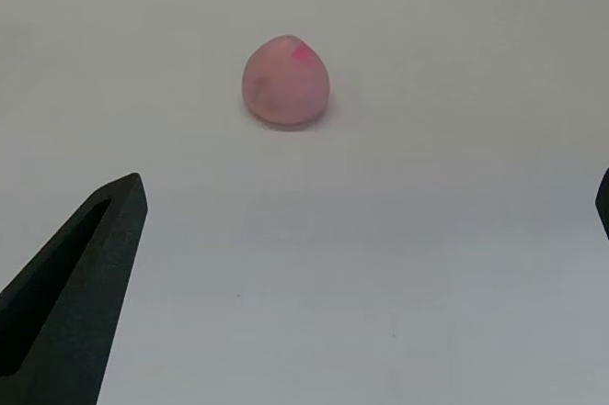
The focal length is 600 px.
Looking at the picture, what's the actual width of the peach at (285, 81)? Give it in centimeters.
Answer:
6.0 cm.
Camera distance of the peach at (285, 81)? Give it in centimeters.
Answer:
39.2 cm.
